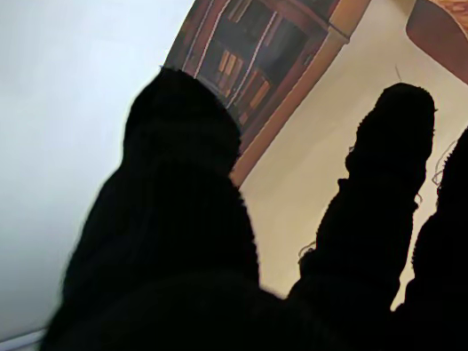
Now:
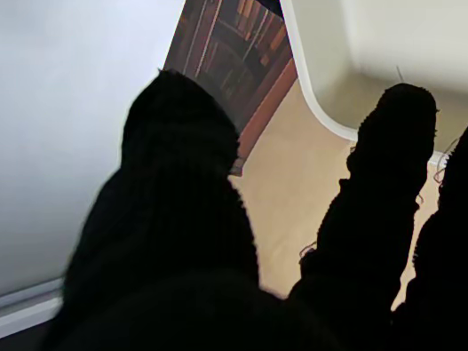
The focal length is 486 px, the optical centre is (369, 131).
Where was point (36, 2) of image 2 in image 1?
[13, 54]
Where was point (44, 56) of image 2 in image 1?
[16, 108]
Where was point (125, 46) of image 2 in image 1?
[101, 100]
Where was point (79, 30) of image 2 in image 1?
[55, 83]
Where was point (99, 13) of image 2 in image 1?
[77, 67]
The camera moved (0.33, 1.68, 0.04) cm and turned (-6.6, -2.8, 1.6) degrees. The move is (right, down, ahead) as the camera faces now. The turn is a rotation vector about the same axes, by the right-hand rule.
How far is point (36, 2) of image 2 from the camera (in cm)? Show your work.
In image 1: (13, 54)
Lens distortion: small
Without the rotation = (13, 54) rotated by (6.6, 2.8, -1.6) degrees = (38, 9)
Parallax in y = 9 - 2 = 7 px, too small to triangulate
Depth ≈ 109.3 cm
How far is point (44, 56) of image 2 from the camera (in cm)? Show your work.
In image 1: (16, 108)
Lens distortion: small
Without the rotation = (16, 108) rotated by (6.6, 2.8, -1.6) degrees = (46, 62)
Parallax in y = 62 - 56 = 6 px, too small to triangulate
Depth ≈ 120.2 cm
